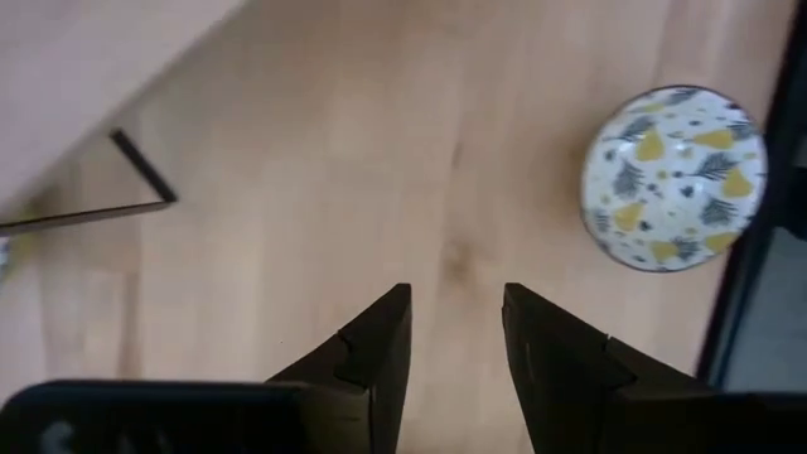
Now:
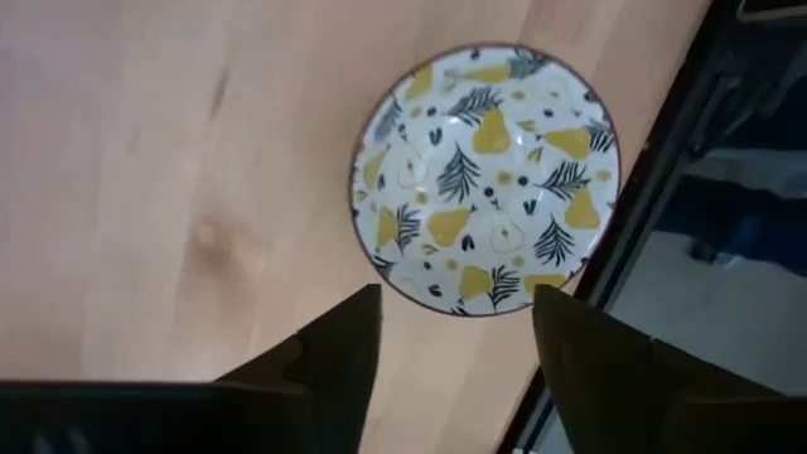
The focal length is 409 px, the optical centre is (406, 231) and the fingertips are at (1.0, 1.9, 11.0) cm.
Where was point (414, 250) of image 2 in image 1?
[612, 235]
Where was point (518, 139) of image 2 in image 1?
[672, 145]
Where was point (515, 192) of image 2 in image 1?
[672, 183]
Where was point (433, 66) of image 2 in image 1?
[622, 111]
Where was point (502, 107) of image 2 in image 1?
[657, 126]
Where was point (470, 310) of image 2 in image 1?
[670, 267]
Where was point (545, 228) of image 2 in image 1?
[704, 204]
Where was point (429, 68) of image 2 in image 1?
[619, 114]
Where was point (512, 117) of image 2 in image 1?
[665, 131]
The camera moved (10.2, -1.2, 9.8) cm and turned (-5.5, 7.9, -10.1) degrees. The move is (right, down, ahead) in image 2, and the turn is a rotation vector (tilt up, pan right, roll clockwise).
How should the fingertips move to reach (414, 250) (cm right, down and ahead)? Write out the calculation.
In image 1: (612, 235)
Lens distortion: small
Corrected for the turn = (612, 235) rotated by (5.5, -7.9, 10.1) degrees = (545, 226)
Disparity in x = 545 - 414 = 131 px
Pixels from centre = 545 - 406 = 139 px
Depth = (focal length × move right - pixels from centre × move ahead) / disparity = (409 × 10.2 - 139 × 9.8) / 131 = (4171.8 - 1362.2) / 131 = 2809.6 / 131 = 21.4 cm
Right of the camera = (x - centre x) × depth / focal length = (414 - 406) × 21.4 / 409 = 0.4 cm
Down from the camera = (y - centre y) × depth / focal length = (250 - 231) × 21.4 / 409 = 1.0 cm
Offset = (right, down, depth) - fingertips = (0.4, 1.0, 21.4) - (1.0, 1.9, 11.0) = (-0.6, -0.9, 10.4) cm
If I closed now, would that point be between the fingertips? no
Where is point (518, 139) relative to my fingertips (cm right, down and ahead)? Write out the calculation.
In image 1: (672, 145)
Lens distortion: small
Corrected for the turn = (672, 145) rotated by (5.5, -7.9, 10.1) degrees = (615, 153)
Disparity in x = 615 - 518 = 97 px
Pixels from centre = 615 - 406 = 209 px
Depth = (focal length × move right - pixels from centre × move ahead) / disparity = (409 × 10.2 - 209 × 9.8) / 97 = (4171.8 - 2048.2) / 97 = 2123.6 / 97 = 21.9 cm
Right of the camera = (x - centre x) × depth / focal length = (518 - 406) × 21.9 / 409 = 6.0 cm
Down from the camera = (y - centre y) × depth / focal length = (139 - 231) × 21.9 / 409 = -4.9 cm
Offset = (right, down, depth) - fingertips = (6.0, -4.9, 21.9) - (1.0, 1.9, 11.0) = (5.0, -6.8, 10.9) cm
If I closed now, would that point be between the fingertips? no
